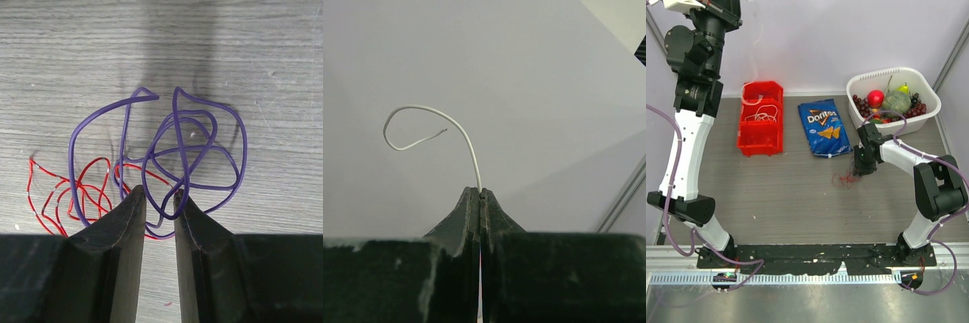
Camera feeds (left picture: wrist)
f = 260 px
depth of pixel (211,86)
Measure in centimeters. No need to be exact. ~13 cm
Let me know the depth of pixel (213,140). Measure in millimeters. ~143 mm
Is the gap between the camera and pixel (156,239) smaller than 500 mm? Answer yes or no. yes
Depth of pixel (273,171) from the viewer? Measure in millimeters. ~147 mm
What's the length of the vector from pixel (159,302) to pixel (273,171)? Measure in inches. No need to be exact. ~7 in
